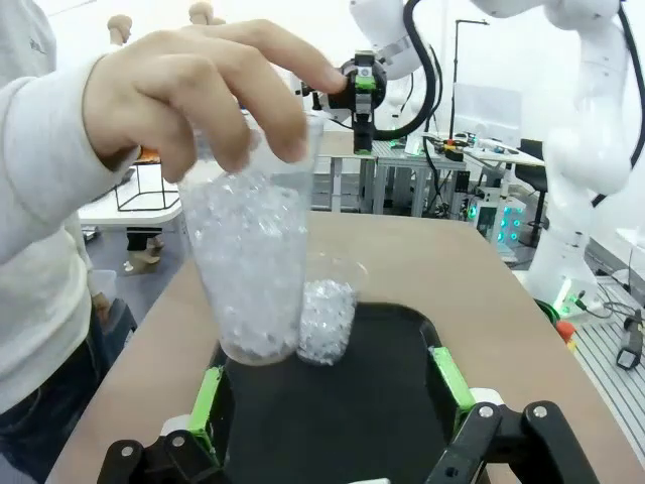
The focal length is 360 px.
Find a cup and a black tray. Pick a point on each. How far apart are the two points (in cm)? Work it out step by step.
Cup: pixel (324, 337), depth ≈ 37.3 cm
Black tray: pixel (353, 420), depth ≈ 33.2 cm
Offset in the image plane ≈ 8.2 cm
Depth offset = 37.3 - 33.2 = 4.1 cm
Total distance = √(offset in the image plane² + depth offset²) = √(8.2² + 4.1²) = 9.2 cm
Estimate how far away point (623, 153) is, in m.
0.489
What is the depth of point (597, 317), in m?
0.684
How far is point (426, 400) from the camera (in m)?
0.358
